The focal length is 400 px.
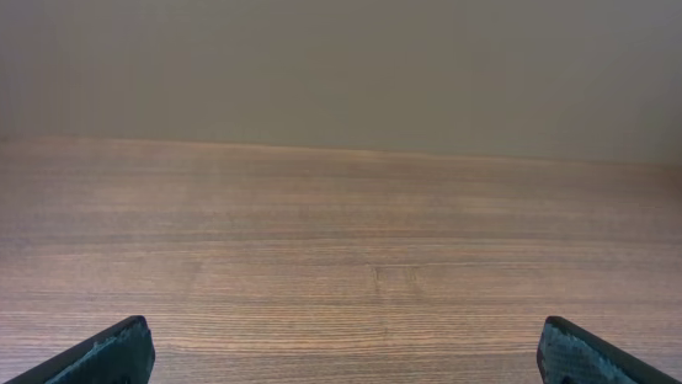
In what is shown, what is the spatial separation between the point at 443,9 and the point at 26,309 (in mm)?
549

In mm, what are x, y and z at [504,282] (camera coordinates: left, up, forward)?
(-157, -87, 380)

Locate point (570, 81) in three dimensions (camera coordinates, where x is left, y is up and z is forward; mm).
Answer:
(-345, 166, 591)

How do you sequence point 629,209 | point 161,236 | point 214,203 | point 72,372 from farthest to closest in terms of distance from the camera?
point 629,209 → point 214,203 → point 161,236 → point 72,372

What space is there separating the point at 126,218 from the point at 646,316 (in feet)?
1.696

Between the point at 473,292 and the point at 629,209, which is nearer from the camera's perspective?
the point at 473,292

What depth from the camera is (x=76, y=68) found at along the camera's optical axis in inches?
21.28

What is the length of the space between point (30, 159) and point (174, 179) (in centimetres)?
19.4

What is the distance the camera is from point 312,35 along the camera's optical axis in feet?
1.756

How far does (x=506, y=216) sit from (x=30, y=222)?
52.6cm

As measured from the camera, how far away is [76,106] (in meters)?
0.567

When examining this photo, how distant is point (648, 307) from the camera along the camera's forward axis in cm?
36.5

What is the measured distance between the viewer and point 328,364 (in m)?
0.286

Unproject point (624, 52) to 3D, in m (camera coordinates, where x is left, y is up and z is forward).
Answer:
(-0.416, 0.205, 0.572)

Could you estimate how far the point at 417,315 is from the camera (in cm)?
33.5

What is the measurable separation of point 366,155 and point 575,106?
1.105ft

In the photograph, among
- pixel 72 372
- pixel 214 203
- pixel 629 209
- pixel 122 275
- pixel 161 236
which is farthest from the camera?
pixel 629 209

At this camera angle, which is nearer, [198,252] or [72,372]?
[72,372]

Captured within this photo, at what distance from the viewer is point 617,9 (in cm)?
53.9

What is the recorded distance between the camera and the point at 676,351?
12.66 inches

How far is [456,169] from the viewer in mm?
597

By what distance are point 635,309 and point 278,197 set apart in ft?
1.263

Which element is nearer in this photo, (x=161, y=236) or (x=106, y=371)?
(x=106, y=371)
